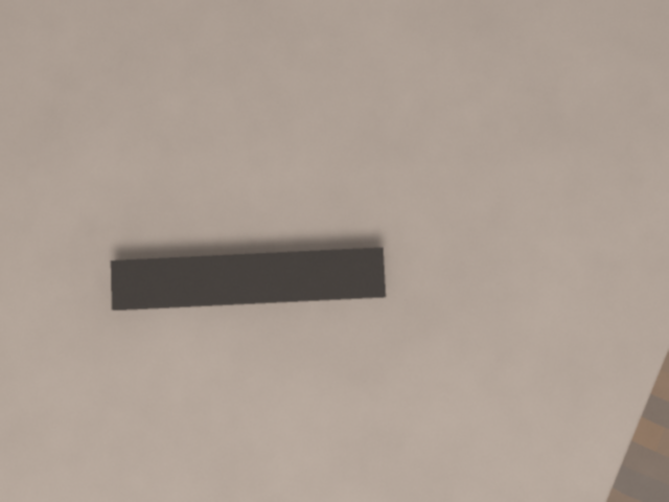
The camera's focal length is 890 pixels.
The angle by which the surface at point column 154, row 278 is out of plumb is 90 degrees.
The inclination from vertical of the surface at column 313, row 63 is 90 degrees.
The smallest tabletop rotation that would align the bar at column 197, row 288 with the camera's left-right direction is 3 degrees.
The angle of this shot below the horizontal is 84 degrees.
